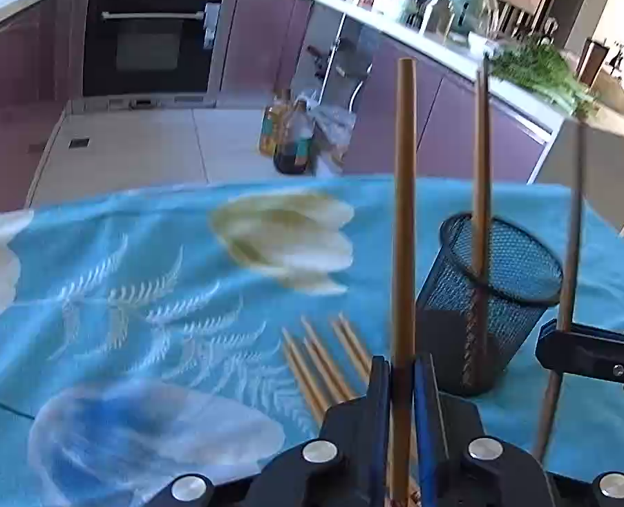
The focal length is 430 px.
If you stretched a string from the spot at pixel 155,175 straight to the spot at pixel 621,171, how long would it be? 68 in
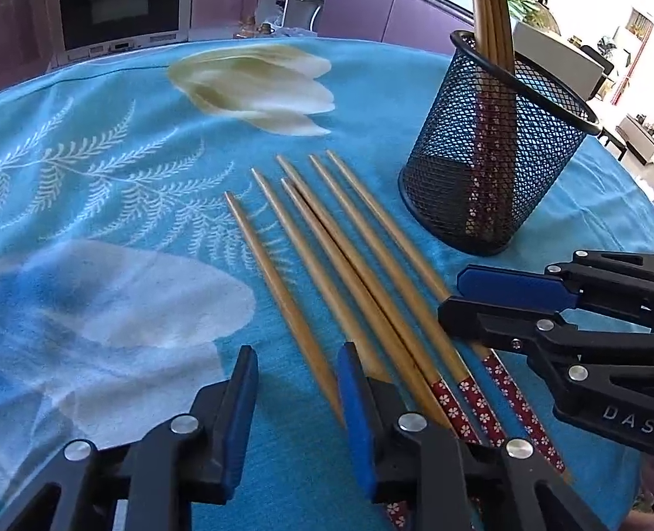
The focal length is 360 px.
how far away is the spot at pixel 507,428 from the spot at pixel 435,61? 15 in
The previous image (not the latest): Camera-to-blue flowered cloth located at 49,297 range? 10 in
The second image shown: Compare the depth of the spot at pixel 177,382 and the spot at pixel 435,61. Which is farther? the spot at pixel 435,61
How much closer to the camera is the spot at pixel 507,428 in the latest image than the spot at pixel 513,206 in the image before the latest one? 14 in
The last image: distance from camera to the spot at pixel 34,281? 5 in
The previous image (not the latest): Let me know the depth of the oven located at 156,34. 78 in
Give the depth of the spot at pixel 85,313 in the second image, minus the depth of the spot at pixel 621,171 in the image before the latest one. -30 in
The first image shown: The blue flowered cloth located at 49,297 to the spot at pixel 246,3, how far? 89 in
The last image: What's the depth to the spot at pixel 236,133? 8 in
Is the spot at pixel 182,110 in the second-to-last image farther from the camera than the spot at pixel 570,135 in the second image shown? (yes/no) yes
